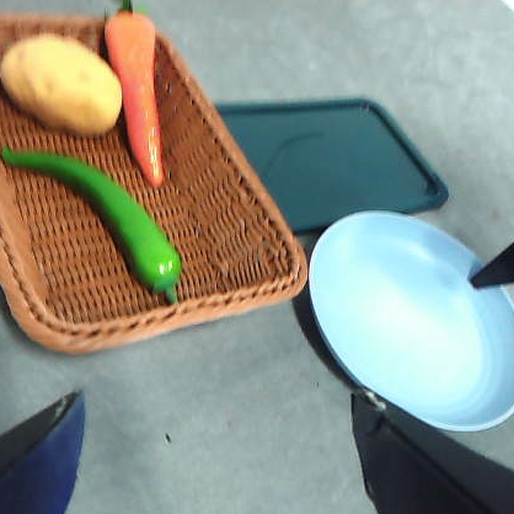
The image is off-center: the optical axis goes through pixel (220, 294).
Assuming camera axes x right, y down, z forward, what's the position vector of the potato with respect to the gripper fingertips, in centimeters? (-11.5, -17.8, 27.0)
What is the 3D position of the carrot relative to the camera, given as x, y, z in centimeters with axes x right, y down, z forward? (-6.5, -15.9, 43.7)
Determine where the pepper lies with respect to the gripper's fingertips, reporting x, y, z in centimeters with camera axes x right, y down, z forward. (-6.3, -7.5, 24.6)
